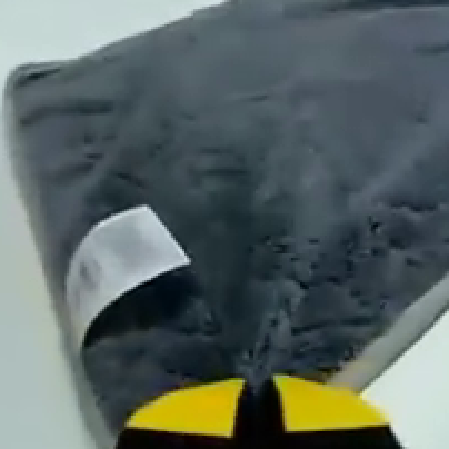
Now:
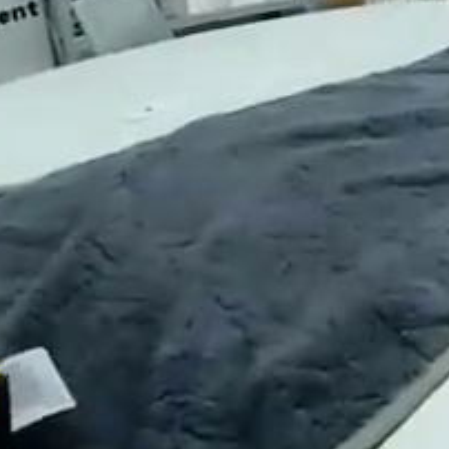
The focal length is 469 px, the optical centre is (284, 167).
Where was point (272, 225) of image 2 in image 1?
[347, 80]
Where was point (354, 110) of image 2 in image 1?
out of view
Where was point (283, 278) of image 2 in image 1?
[366, 128]
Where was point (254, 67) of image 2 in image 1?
out of view
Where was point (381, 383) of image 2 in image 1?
out of view
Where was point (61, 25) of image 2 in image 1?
out of view
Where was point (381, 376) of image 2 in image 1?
out of view
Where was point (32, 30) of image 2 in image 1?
out of view
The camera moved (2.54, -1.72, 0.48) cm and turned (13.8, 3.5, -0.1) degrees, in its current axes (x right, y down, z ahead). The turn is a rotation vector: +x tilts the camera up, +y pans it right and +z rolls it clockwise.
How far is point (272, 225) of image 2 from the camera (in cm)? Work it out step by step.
Same point in image 1: (347, 80)
Lens distortion: small
Corrected for the turn = (347, 80) rotated by (-13.8, -3.5, 0.1) degrees = (317, 194)
Parallax in x = 317 - 272 = 45 px
Pixels from centre = 317 - 284 = 33 px
Depth = (focal length * move right - pixels from centre * move ahead) / parallax = (469 * 2.54 - 33 * 0.48) / 45 = (1191.26 - 15.84) / 45 = 1175.42 / 45 = 26.1 cm
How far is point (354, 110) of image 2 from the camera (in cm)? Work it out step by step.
Same point in image 1: out of view, so can't triangulate
Depth ~ 40.7 cm
